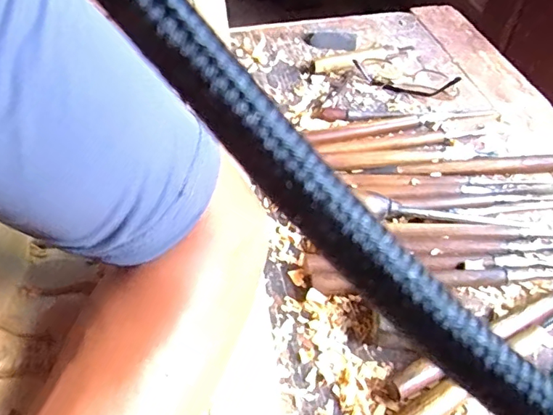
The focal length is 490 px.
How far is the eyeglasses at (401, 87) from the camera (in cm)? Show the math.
Endpoints: (352, 63), (460, 81)
Real span ≈ 13.4 cm
Span in the image = √((460 − 352)² + (81 − 63)²) = 109 px
Depth = focal length × real span ÷ span in the image = 490 × 13.4 ÷ 109 = 60.2 cm
